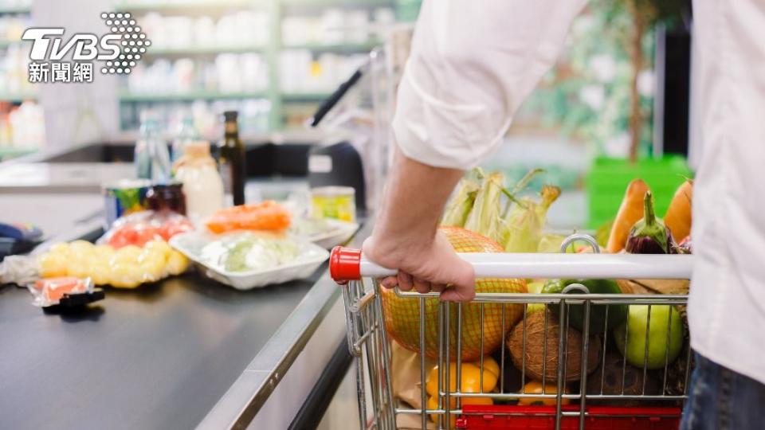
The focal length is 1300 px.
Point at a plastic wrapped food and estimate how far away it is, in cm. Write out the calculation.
Location: (111, 263)
Opposite edges: (37, 261), (188, 263)
Apparent span = sqrt((188 - 37)^2 + (263 - 261)^2) = 151 px
Physical span ≈ 22.6 cm
Depth = focal length * physical span / apparent span = 1300 * 22.6 / 151 = 194.6 cm
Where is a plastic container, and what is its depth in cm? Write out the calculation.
Location: (251, 276)
Opposite edges: (170, 243), (315, 270)
Apparent span = sqrt((315 - 170)^2 + (270 - 243)^2) = 147 px
Physical span ≈ 21.9 cm
Depth = focal length * physical span / apparent span = 1300 * 21.9 / 147 = 193.7 cm
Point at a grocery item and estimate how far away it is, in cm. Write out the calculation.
Location: (251, 257)
Opposite edges: (171, 244), (323, 262)
Apparent span = sqrt((323 - 171)^2 + (262 - 244)^2) = 153 px
Physical span ≈ 22.7 cm
Depth = focal length * physical span / apparent span = 1300 * 22.7 / 153 = 192.9 cm
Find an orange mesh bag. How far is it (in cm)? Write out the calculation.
Location: (471, 311)
Opposite edges: (393, 338), (523, 279)
Apparent span = sqrt((523 - 393)^2 + (338 - 279)^2) = 143 px
Physical span ≈ 17.3 cm
Depth = focal length * physical span / apparent span = 1300 * 17.3 / 143 = 157.3 cm
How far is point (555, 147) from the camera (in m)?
5.356
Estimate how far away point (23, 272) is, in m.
1.966
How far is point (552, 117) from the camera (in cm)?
526.9
